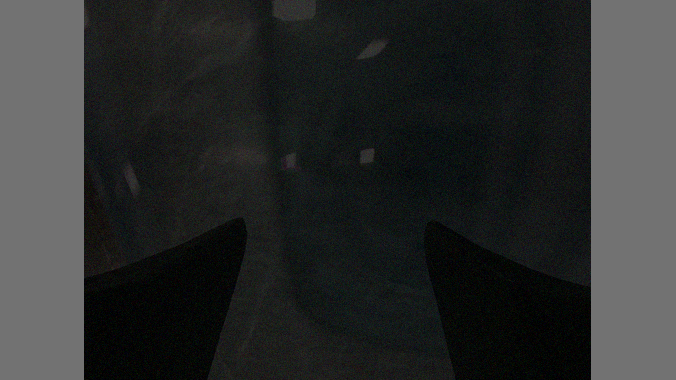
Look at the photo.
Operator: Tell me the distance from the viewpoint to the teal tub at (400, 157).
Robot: About 6.8 in
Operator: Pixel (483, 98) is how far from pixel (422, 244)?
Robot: About 3.6 in
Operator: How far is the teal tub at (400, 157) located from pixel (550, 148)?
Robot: About 3.0 in
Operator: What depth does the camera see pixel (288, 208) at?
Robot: About 7.9 in
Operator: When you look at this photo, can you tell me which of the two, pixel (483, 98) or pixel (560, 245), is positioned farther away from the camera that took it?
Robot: Pixel (560, 245)
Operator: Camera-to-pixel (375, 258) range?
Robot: About 8.0 in
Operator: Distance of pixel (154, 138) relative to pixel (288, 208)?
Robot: About 3.8 in
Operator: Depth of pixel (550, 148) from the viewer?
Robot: About 6.2 in
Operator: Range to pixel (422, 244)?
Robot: About 7.6 in
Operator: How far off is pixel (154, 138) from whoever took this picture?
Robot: About 7.7 in
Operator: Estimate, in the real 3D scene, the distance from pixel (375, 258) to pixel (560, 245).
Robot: About 4.3 in
